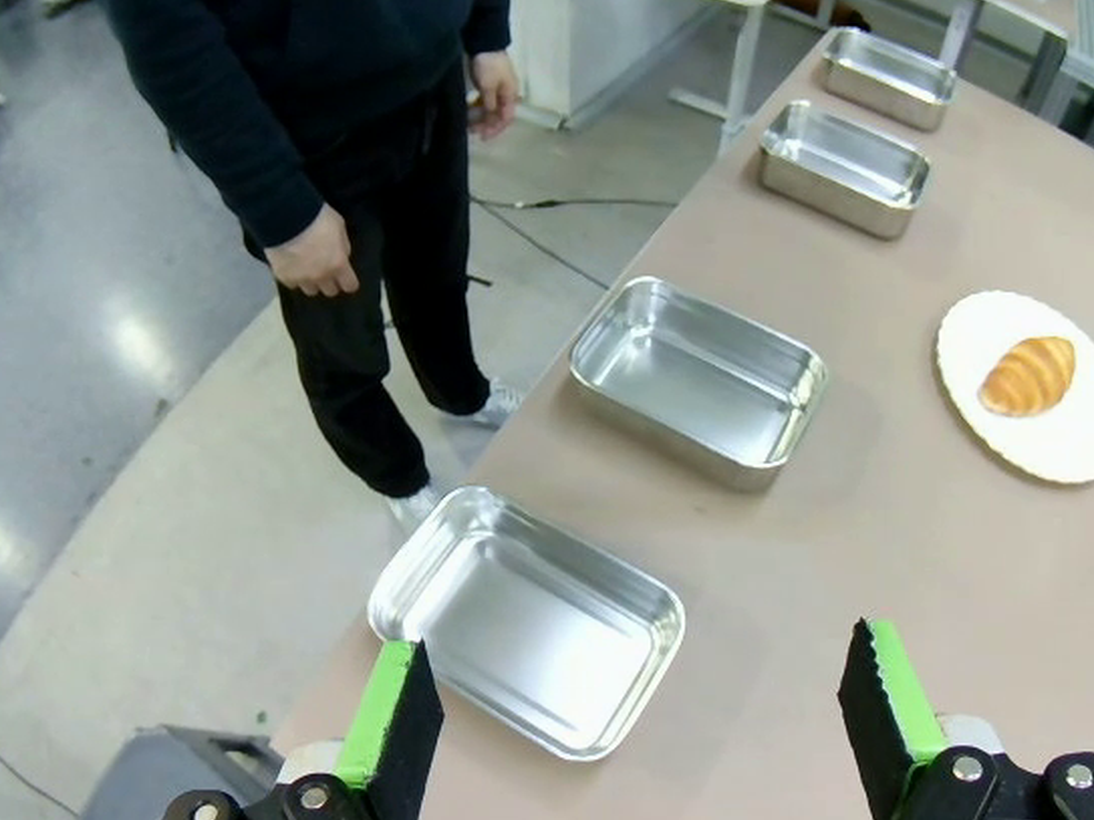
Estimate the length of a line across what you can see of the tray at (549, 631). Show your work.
Real size ~ 13.0 cm
Edge pixels: (475, 703), (574, 539)
Size in the image = sqrt((574 - 475)**2 + (703 - 539)**2) = 192 px
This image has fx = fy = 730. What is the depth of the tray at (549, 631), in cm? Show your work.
Depth = focal length * real size / size in the image = 730 * 13.0 / 192 = 49.4 cm
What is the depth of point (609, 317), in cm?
58.8
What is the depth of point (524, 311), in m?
1.814
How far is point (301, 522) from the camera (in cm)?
153.3
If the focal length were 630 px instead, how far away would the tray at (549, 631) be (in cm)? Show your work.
Depth = focal length * real size / size in the image = 630 * 13.0 / 192 = 42.7 cm
